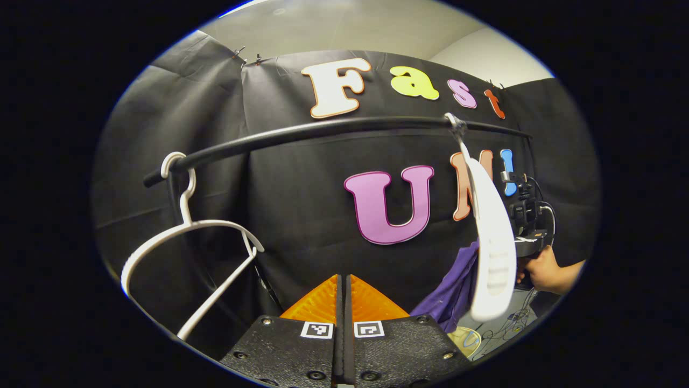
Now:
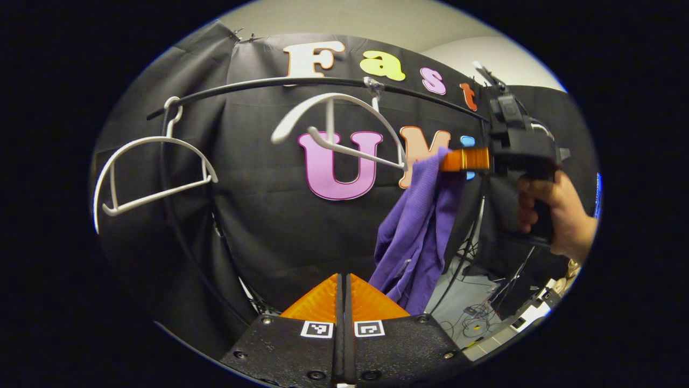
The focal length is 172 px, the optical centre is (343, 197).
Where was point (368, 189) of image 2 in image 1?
[424, 228]
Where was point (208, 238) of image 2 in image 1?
[256, 295]
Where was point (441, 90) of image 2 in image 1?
[472, 103]
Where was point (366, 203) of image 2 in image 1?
[422, 242]
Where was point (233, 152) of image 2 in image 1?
[271, 204]
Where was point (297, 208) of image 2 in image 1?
[352, 258]
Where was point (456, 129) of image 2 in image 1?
[494, 144]
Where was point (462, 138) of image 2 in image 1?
[501, 152]
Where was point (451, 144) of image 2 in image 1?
[494, 161]
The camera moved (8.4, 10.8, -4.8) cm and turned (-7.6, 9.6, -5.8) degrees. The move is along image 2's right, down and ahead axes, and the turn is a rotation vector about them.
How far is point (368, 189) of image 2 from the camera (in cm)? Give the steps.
In image 1: (424, 228)
Lens distortion: too large to triangulate
Depth by eye ≈ 67.3 cm
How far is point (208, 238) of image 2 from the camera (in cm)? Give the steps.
In image 1: (256, 295)
Lens distortion: too large to triangulate
Depth by eye ≈ 42.6 cm
